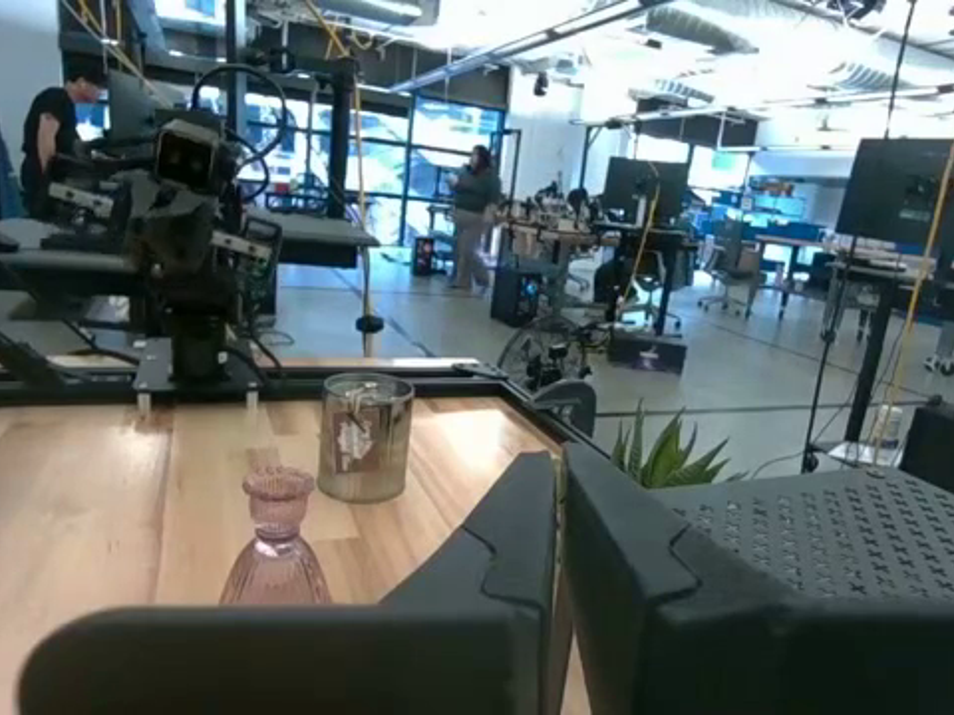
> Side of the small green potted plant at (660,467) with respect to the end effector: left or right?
right
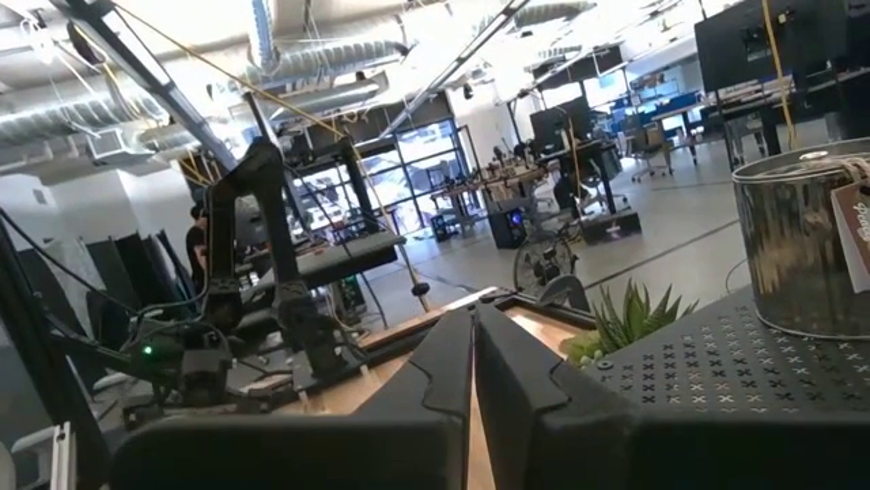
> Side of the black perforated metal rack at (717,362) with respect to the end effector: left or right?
right
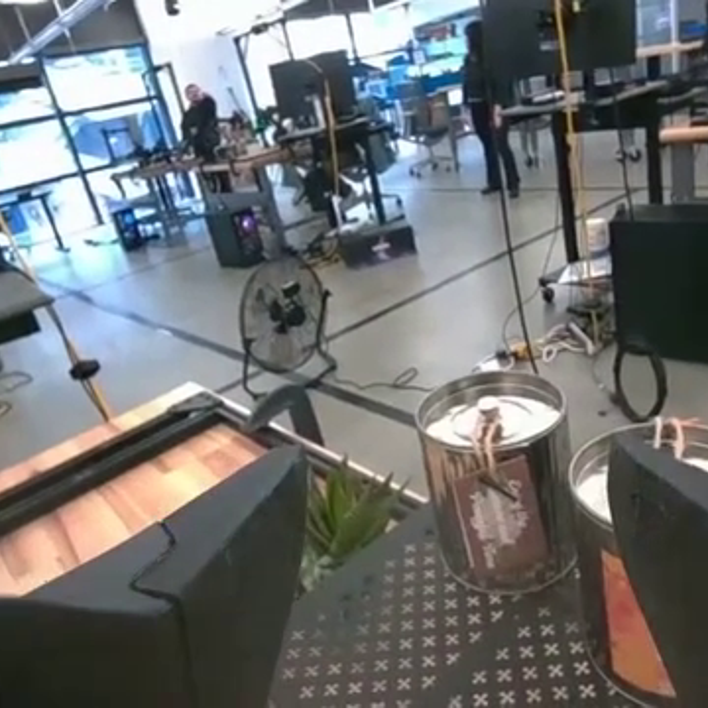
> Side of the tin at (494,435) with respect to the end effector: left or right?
right
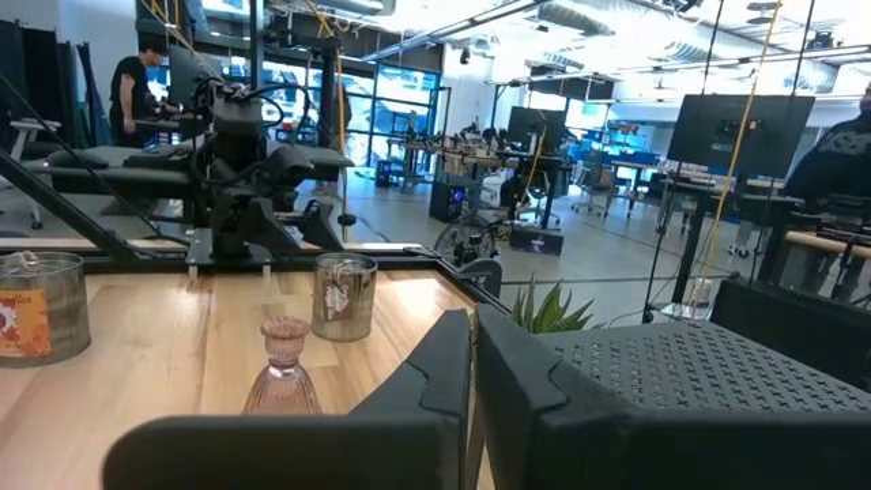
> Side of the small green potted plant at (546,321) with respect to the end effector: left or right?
right
